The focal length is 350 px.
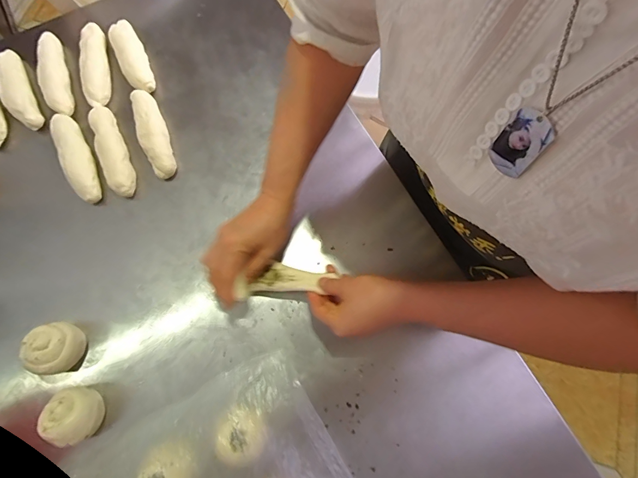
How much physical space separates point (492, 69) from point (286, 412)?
385mm

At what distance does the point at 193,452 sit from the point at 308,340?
17.9 centimetres

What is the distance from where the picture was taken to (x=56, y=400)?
0.40 metres

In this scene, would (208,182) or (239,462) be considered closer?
(239,462)

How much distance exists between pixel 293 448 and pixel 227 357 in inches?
5.41

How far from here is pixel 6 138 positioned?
540 mm

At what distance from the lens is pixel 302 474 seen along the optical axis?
1.276 ft

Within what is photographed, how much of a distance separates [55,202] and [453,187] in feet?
2.39

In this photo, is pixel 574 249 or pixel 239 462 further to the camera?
pixel 239 462

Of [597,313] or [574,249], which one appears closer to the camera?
[574,249]

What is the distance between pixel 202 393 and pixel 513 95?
426 millimetres

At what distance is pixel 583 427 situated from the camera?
1.11m

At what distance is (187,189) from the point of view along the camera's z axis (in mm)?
522

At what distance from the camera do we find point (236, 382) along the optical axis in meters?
0.41

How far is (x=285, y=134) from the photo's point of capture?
1.294 feet

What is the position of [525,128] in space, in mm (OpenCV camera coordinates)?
(123, -66, 206)

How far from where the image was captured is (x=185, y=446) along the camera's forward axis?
1.275ft

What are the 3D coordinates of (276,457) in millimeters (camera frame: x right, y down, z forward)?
(-48, 243, 385)

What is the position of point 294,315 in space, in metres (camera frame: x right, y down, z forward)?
(-0.033, 0.103, 0.467)

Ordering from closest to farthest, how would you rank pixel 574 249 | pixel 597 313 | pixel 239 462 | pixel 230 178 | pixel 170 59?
pixel 574 249 < pixel 597 313 < pixel 239 462 < pixel 230 178 < pixel 170 59

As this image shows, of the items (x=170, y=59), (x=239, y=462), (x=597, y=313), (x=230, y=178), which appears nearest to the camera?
(x=597, y=313)

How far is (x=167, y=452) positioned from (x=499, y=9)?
0.49m

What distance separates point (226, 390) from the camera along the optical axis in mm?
411
